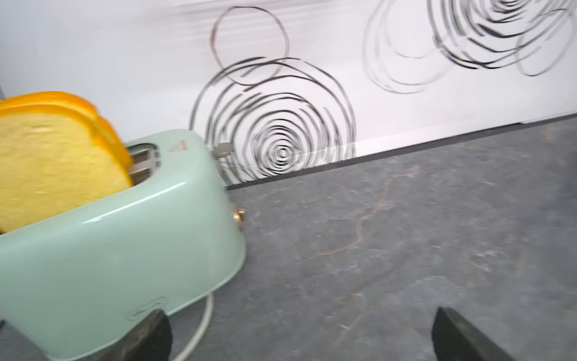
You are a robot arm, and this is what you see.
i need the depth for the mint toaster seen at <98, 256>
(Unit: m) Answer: 0.261 m
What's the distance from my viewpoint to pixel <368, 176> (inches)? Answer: 18.8 in
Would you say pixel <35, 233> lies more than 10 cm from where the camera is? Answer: Yes
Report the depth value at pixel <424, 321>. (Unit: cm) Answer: 29.7 cm
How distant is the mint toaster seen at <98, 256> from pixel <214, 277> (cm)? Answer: 11.9 cm
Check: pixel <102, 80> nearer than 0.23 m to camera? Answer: No
